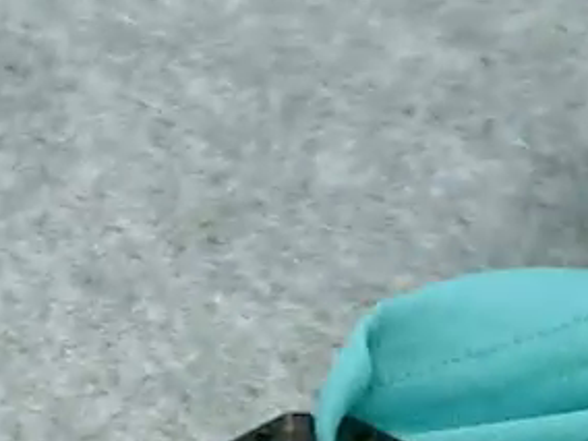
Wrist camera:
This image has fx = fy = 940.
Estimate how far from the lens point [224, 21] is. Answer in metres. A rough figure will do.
Around 0.21 metres.
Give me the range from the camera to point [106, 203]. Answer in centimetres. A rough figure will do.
Estimated at 22 centimetres.
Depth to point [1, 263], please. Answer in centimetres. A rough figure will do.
About 23 centimetres from the camera.
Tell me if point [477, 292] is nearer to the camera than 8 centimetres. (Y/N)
N
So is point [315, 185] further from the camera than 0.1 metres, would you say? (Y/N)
Y
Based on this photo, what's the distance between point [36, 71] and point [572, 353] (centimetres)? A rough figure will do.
Somewhere around 13 centimetres.
